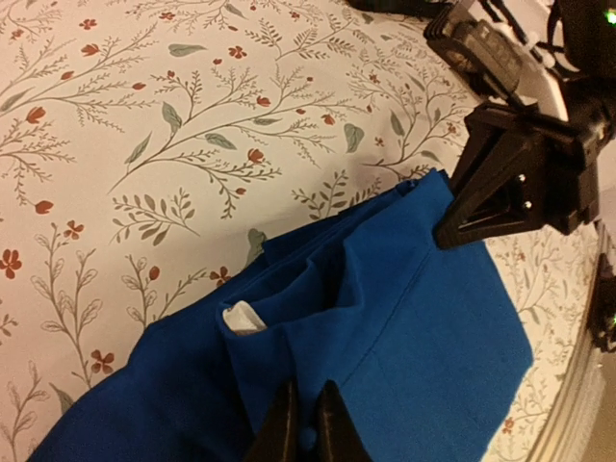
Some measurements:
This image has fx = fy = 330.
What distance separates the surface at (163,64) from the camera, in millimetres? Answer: Maybe 220 millimetres.
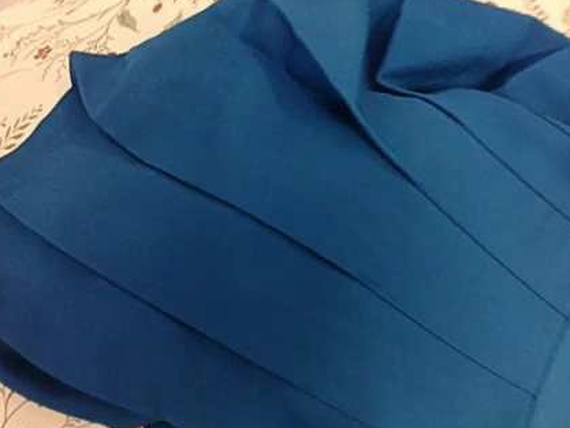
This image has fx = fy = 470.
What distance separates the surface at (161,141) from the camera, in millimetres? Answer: Maybe 231 millimetres.
